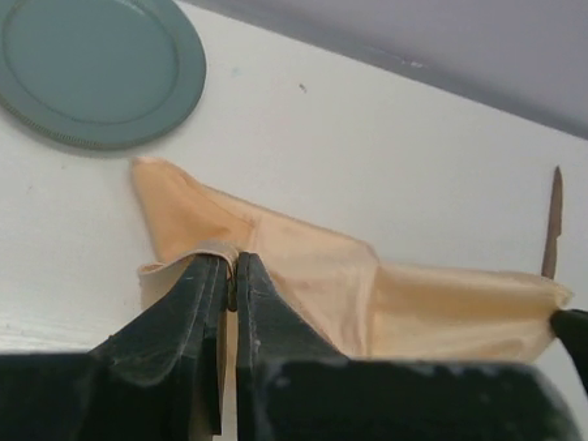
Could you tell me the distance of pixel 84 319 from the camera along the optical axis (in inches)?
15.90

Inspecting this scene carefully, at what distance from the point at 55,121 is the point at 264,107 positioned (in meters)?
0.223

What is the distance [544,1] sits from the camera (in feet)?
1.982

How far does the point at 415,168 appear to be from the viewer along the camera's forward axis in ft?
2.083

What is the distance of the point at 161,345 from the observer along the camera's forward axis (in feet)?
0.256

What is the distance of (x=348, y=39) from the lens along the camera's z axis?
0.667 metres

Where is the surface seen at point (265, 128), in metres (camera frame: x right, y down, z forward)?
(-0.032, -0.100, 0.553)

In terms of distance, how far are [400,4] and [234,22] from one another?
0.665 feet

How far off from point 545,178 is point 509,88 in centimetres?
13.9

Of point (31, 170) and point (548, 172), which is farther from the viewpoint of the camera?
point (548, 172)

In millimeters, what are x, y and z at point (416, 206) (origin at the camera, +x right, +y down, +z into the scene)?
(143, -17, 613)

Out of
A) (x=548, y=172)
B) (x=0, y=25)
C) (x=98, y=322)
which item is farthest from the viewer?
(x=548, y=172)

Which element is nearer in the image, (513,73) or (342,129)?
(342,129)

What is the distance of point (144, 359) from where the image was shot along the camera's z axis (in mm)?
71

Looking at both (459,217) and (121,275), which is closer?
(121,275)

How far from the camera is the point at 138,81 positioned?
0.493 metres

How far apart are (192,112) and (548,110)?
0.572m

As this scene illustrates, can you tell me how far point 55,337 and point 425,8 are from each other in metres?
0.542

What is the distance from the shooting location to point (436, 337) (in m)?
0.359

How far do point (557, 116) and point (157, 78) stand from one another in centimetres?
63.0

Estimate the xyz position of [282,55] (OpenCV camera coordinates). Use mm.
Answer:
(-14, -197, 604)

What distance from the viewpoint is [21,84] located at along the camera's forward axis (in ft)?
1.433

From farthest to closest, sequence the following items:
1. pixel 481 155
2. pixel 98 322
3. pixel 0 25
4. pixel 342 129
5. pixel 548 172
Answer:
pixel 548 172, pixel 481 155, pixel 342 129, pixel 0 25, pixel 98 322
